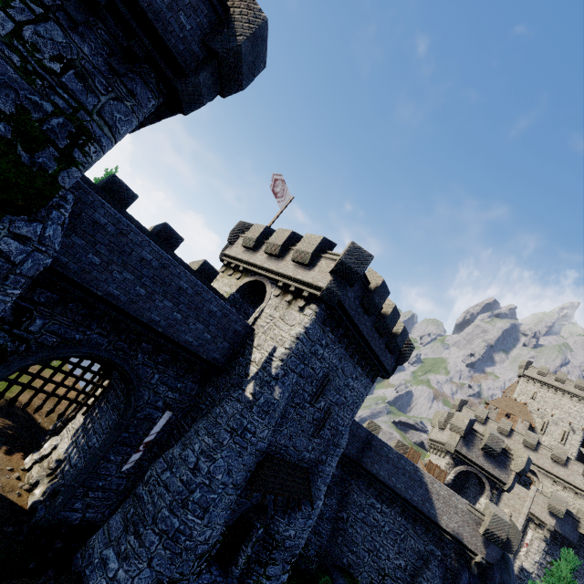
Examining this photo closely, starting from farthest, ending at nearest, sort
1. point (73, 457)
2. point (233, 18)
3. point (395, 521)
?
1. point (395, 521)
2. point (73, 457)
3. point (233, 18)

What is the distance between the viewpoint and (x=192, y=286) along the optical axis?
12453 mm

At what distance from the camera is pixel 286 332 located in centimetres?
1436

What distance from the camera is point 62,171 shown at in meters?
6.61

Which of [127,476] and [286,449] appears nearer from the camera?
[127,476]

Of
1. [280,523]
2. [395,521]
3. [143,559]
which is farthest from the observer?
[395,521]

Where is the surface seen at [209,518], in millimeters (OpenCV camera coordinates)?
(-3213, 8821, 11359)

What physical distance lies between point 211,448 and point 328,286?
28.5 ft

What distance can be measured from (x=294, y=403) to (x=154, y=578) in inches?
321

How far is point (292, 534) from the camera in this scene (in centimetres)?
1648

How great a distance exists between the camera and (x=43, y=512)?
11500mm

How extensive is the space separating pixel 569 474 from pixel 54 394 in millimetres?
53703

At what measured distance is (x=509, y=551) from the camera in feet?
73.5

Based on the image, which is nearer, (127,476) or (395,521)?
(127,476)

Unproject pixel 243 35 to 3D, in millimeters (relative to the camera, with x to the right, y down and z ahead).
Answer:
(-1247, -6560, 7457)

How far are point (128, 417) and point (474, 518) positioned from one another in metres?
25.5

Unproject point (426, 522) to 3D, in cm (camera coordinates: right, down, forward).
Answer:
(1017, 1741, 2206)

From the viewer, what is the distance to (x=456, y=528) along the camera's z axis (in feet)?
71.2

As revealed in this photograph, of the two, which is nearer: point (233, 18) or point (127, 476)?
point (233, 18)

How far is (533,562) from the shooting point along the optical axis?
103ft

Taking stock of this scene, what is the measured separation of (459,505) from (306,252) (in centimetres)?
2284

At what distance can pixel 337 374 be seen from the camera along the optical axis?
16.9 metres

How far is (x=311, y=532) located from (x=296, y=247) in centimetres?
2089
